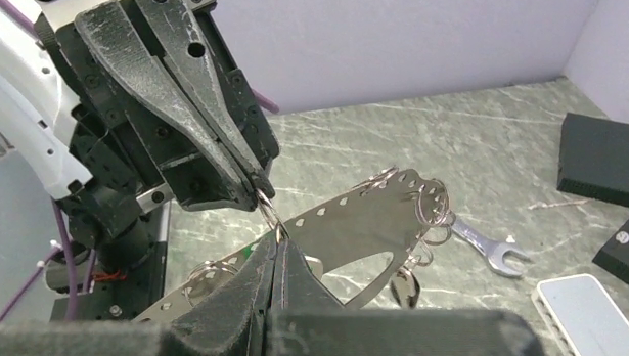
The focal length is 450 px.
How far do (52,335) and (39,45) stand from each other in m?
0.362

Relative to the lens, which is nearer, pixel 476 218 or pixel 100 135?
pixel 100 135

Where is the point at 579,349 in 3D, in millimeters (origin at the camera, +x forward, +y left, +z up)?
(438, -261, -169)

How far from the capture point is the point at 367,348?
0.032m

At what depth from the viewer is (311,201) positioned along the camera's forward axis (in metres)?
0.620

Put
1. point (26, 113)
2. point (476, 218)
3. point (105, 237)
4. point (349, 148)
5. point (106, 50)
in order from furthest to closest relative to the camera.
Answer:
point (349, 148)
point (476, 218)
point (105, 237)
point (26, 113)
point (106, 50)

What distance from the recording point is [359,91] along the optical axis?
79.7cm

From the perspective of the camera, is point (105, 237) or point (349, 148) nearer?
point (105, 237)

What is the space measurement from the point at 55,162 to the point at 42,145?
0.019 metres

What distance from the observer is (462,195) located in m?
0.619

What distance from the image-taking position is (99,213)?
16.94 inches

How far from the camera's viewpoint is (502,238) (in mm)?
564

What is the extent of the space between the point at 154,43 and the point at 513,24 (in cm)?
72.2

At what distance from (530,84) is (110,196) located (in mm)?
723

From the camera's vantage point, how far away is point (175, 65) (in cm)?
19.0

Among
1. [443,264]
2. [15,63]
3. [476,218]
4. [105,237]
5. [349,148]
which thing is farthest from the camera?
[349,148]

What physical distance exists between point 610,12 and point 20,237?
3.106 ft

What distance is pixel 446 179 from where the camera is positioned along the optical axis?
0.642 meters

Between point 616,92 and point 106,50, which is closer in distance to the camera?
point 106,50

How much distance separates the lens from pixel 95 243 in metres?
0.455

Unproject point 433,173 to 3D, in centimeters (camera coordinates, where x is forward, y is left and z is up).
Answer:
(65.2, -17.2, 0.6)

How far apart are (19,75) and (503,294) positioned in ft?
1.700

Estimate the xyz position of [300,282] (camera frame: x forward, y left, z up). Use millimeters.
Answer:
(100, 3, -24)
